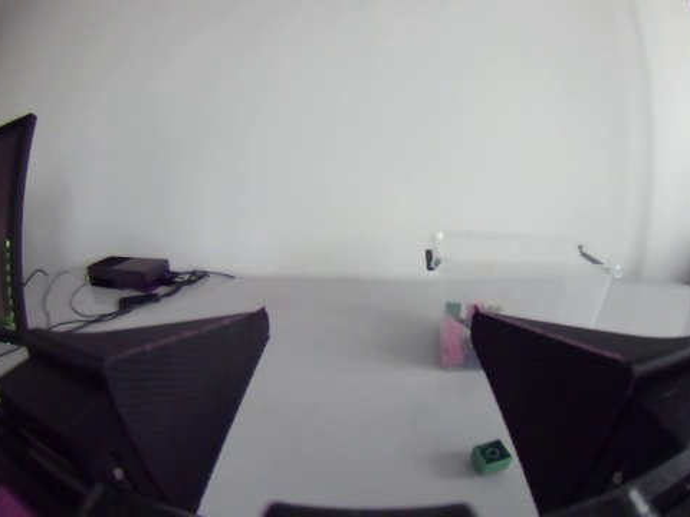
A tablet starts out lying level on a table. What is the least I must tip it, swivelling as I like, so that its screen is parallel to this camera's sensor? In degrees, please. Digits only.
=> 73
